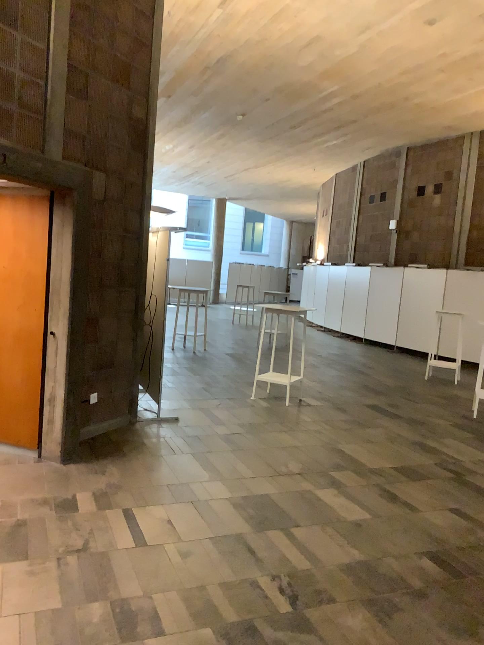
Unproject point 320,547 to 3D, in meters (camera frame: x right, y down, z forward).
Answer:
(0.46, 1.34, 3.13)

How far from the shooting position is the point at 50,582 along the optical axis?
8.50 ft

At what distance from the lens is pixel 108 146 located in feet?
15.4

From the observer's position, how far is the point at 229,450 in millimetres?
4645

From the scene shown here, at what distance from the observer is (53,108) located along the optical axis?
404 cm

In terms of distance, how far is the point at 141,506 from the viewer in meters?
3.47

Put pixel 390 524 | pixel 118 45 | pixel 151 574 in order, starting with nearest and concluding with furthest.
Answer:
pixel 151 574
pixel 390 524
pixel 118 45

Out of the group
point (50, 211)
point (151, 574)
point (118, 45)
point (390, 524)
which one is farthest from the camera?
point (118, 45)

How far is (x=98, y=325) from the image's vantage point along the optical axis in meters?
4.79

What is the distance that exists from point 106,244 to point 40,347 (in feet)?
3.65

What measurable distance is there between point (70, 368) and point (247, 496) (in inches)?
65.2

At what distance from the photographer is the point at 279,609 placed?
2525 millimetres

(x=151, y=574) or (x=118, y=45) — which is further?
(x=118, y=45)

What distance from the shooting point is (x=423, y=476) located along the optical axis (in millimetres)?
4418

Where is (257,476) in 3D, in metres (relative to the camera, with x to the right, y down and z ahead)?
(0.12, 1.23, 4.13)

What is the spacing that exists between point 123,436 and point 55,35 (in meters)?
3.31

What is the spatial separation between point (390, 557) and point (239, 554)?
0.87 m

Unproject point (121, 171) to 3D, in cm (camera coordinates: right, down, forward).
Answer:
(-109, -130, 488)

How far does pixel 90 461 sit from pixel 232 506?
4.22ft

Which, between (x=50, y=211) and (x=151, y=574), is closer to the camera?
(x=151, y=574)

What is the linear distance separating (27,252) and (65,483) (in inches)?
69.9

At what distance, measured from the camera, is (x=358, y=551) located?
3.11m
